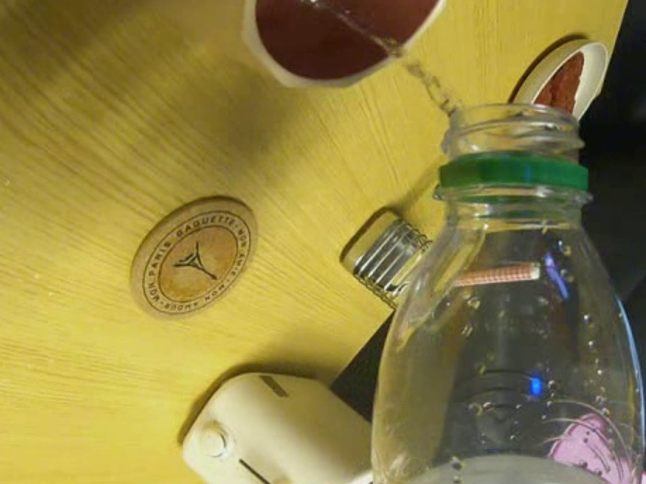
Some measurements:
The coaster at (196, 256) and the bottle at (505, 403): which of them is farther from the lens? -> the coaster
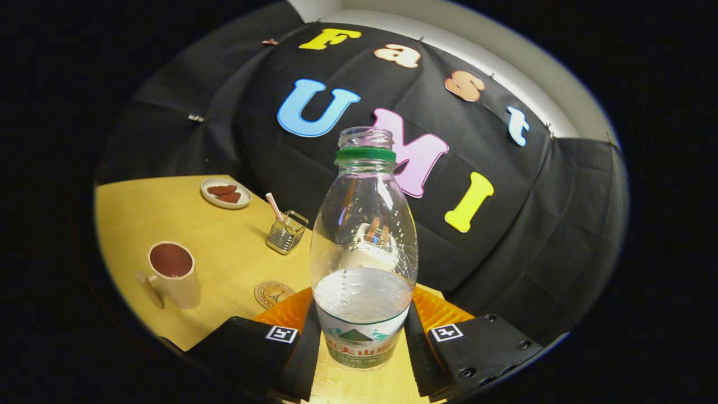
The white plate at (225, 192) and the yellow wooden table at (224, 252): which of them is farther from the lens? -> the white plate
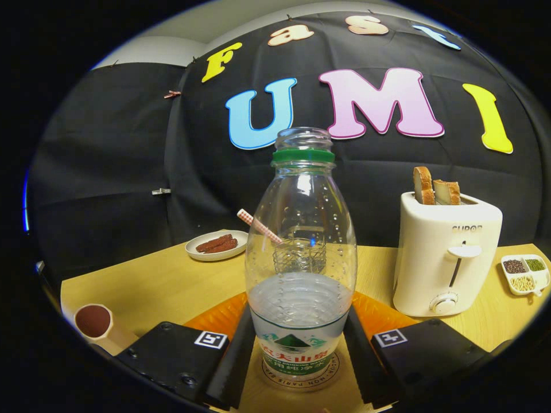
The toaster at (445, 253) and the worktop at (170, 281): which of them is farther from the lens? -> the worktop
